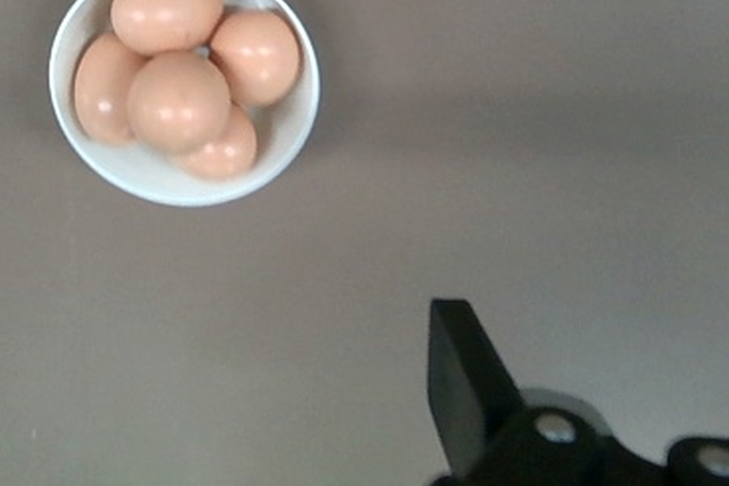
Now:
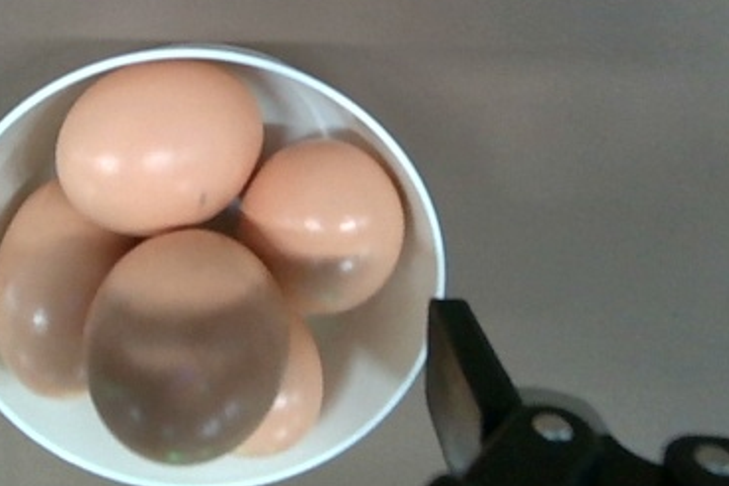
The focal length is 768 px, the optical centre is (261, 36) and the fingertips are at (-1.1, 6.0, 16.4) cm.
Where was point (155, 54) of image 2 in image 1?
out of view
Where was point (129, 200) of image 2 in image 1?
[149, 35]
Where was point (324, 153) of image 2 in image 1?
[256, 15]
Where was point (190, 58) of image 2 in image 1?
out of view
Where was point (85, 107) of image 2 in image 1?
out of view
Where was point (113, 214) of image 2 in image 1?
[140, 43]
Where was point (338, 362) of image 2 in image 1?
[266, 135]
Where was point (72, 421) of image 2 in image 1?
[119, 164]
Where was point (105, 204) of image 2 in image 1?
[136, 37]
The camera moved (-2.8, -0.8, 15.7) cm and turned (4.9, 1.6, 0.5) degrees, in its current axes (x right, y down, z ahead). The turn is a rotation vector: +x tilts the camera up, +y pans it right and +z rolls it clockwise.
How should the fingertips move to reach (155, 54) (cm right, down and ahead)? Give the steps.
Same point in image 1: out of view, so can't triangulate
Depth by eye ≈ 17.0 cm
Right of the camera = (x - centre x) * depth / focal length = (155 - 261) * 17.0 / 768 = -2.3 cm
Down from the camera = (y - centre y) * depth / focal length = (54 - 36) * 17.0 / 768 = 0.4 cm
Offset = (right, down, depth) - fingertips = (-2.3, 0.4, 17.0) - (-1.1, 6.0, 16.4) = (-1.2, -5.6, 0.6) cm
Between the fingers? no
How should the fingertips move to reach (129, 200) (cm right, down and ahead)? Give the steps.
Same point in image 1: (149, 35)
Lens distortion: small
Corrected for the turn = (149, 35) rotated by (-4.9, -1.6, -0.5) degrees = (127, 102)
Disparity in y = 102 - 200 = -98 px
Pixels from centre = 102 - 36 = 66 px
Depth = (focal length * move down - pixels from centre * move ahead) / disparity = (768 * (-0.8) - 66 * 15.7) / (-98) = (-614.4 - 1036.2) / (-98) = -1650.6 / (-98) = 16.8 cm
Right of the camera = (x - centre x) * depth / focal length = (129 - 261) * 16.8 / 768 = -2.9 cm
Down from the camera = (y - centre y) * depth / focal length = (200 - 36) * 16.8 / 768 = 3.6 cm
Offset = (right, down, depth) - fingertips = (-2.9, 3.6, 16.8) - (-1.1, 6.0, 16.4) = (-1.8, -2.4, 0.4) cm
Between the fingers? no
